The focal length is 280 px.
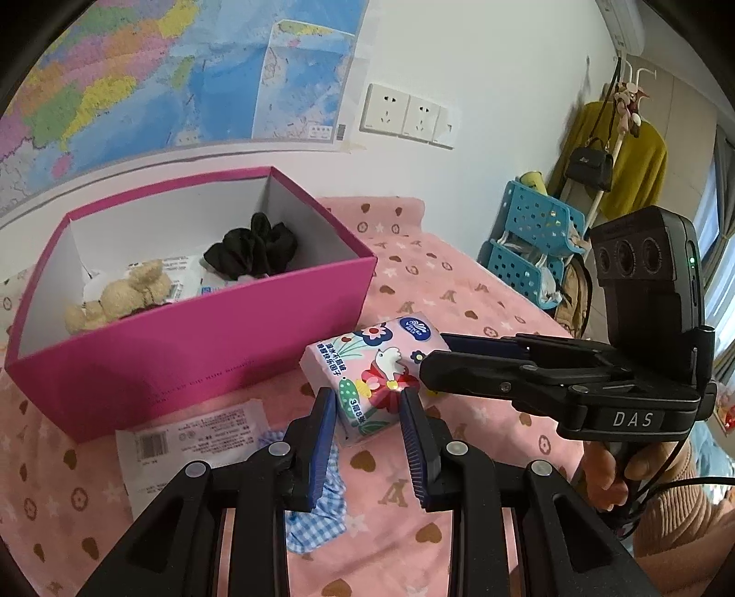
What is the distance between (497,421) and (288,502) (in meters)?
0.234

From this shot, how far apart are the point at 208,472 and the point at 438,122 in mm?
604

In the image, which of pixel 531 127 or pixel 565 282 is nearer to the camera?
pixel 531 127

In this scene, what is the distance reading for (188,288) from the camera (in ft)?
0.795

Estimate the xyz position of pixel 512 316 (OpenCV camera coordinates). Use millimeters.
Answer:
(214, -10, 382)

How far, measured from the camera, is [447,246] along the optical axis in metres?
0.515

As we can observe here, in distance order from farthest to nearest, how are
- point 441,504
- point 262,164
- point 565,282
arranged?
point 565,282, point 262,164, point 441,504

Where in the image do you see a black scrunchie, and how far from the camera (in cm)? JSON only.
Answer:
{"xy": [257, 248], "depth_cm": 27.1}

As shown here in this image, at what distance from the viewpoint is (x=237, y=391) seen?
0.697ft

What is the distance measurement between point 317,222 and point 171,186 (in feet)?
0.653

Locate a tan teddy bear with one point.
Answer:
[119,294]

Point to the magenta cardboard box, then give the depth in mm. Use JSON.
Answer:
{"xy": [193, 349], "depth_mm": 156}

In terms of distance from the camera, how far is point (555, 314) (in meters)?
0.884

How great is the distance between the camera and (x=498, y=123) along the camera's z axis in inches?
20.73

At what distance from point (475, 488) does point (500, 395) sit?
2.17 inches

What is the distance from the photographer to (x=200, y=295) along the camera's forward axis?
138 mm

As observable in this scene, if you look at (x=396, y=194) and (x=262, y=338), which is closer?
(x=262, y=338)

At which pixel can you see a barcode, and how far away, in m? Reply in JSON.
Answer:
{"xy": [153, 445], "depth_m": 0.147}

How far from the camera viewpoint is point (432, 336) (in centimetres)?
15.4

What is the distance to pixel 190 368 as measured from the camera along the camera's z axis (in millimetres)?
164

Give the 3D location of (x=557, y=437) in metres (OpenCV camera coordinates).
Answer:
(0.203, 0.123, 0.237)
